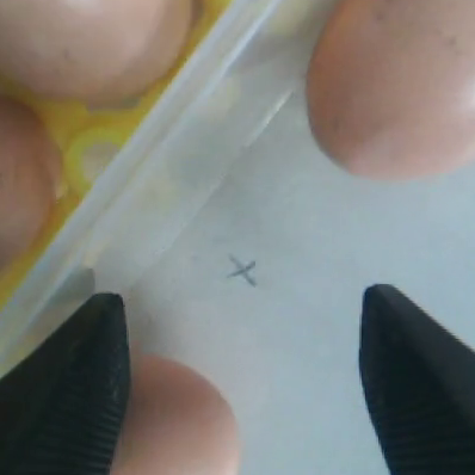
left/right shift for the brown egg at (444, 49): 3.6 cm right
